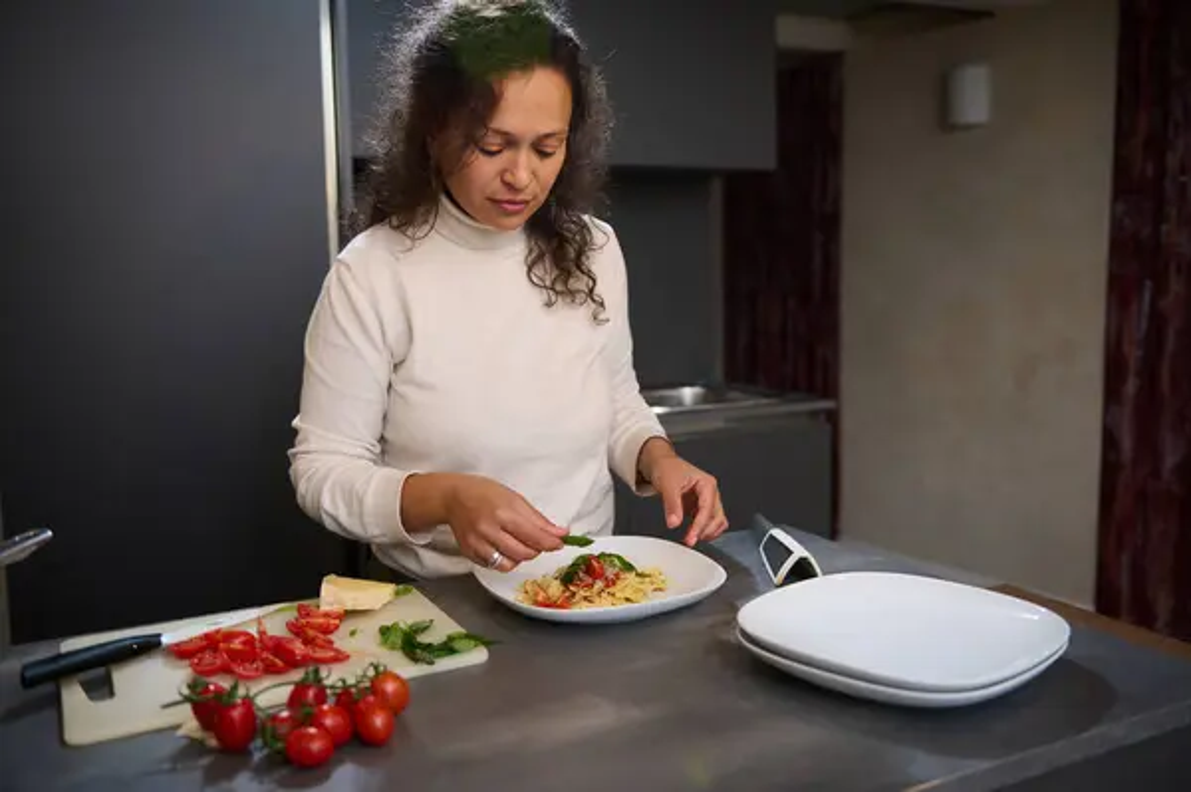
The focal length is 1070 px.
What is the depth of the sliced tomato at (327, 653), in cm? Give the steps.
Endpoints: (306, 654), (349, 657)
Physical size ≈ 3.7 cm
Apparent size = √((349 - 306)² + (657 - 654)²) = 43 px
Distance = focal length × physical size / apparent size = 1070 × 3.7 / 43 = 92.1 cm
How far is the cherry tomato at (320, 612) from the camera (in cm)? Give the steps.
Endpoints: (296, 610), (345, 612)
Physical size ≈ 4.6 cm
Apparent size = √((345 - 296)² + (612 - 610)²) = 49 px
Distance = focal length × physical size / apparent size = 1070 × 4.6 / 49 = 100.4 cm
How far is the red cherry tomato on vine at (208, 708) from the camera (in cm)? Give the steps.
Endpoints: (217, 682), (202, 729)
Physical size ≈ 3.5 cm
Apparent size = √((217 - 202)² + (729 - 682)²) = 49 px
Distance = focal length × physical size / apparent size = 1070 × 3.5 / 49 = 76.4 cm
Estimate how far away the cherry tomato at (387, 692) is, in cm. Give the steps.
Endpoints: (373, 675), (408, 703)
Physical size ≈ 3.3 cm
Apparent size = √((408 - 373)² + (703 - 675)²) = 45 px
Distance = focal length × physical size / apparent size = 1070 × 3.3 / 45 = 78.5 cm
